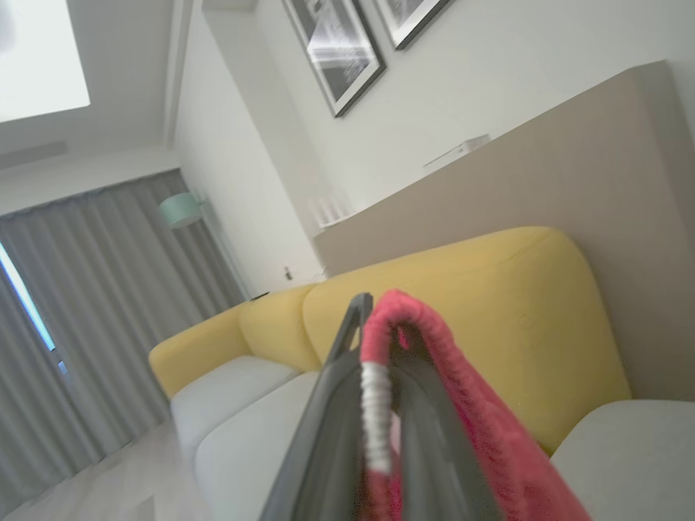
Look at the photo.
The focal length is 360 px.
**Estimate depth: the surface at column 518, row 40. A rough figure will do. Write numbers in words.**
one hundred centimetres

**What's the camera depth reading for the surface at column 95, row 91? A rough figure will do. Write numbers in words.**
two hundred fifty-three centimetres

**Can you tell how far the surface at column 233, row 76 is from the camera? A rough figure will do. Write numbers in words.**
one hundred ninety-one centimetres

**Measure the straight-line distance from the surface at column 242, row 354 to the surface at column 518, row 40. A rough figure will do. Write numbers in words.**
two hundred forty-six centimetres

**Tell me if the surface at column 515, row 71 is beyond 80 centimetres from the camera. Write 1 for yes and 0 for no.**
1

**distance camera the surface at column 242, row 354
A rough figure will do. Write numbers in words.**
two hundred sixty-three centimetres

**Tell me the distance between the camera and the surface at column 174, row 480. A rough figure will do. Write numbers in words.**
one hundred ninety-one centimetres

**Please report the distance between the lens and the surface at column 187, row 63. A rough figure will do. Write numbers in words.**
two hundred thirty-five centimetres

